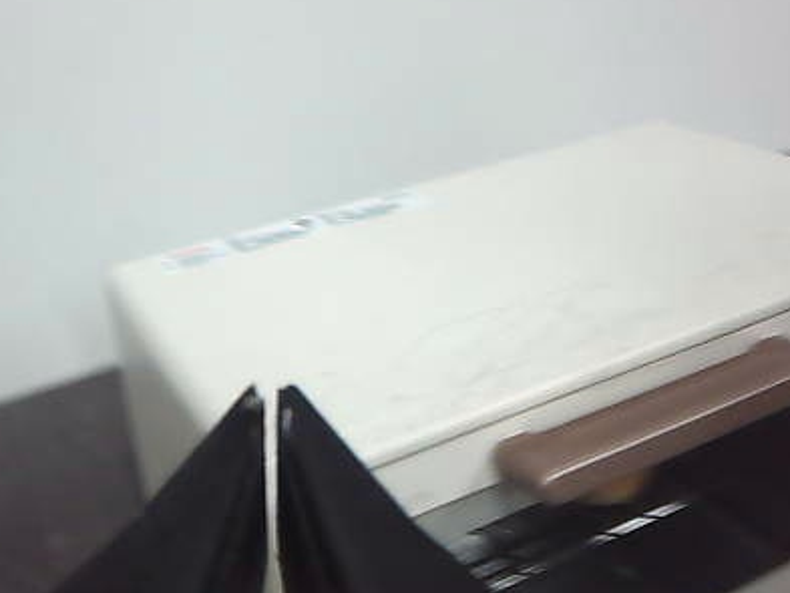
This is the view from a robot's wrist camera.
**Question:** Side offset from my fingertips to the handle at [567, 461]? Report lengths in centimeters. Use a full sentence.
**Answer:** For the fingers to line up with the handle at [567, 461], the hand should shift 9.5cm right.

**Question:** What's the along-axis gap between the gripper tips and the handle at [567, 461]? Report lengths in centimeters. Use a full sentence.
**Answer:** The forward distance from the fingertips along the approach axis to the handle at [567, 461] is 13.1cm.

